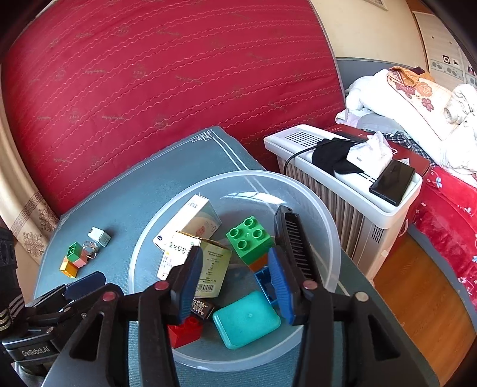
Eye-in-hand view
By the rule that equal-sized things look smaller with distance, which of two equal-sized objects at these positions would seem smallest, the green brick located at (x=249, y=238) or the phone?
The phone
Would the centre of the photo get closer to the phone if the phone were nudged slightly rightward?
No
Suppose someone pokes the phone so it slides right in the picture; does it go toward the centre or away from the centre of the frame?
Away from the centre
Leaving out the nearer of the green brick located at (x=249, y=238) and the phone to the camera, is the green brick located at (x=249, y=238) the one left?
No
